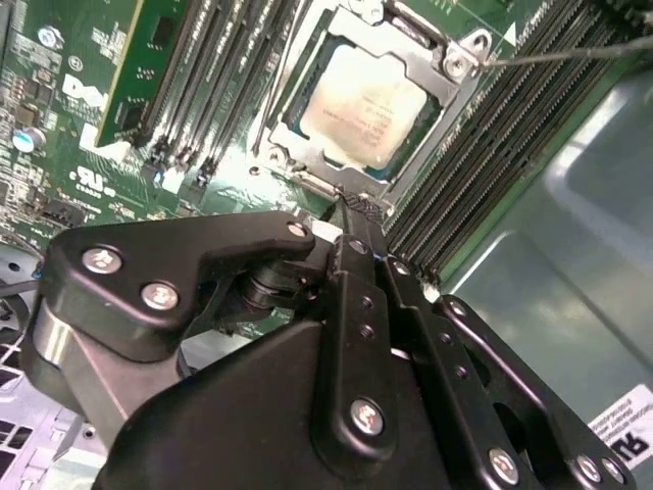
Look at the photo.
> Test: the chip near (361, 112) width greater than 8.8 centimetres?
No.
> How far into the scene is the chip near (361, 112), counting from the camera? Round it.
0.17 metres.
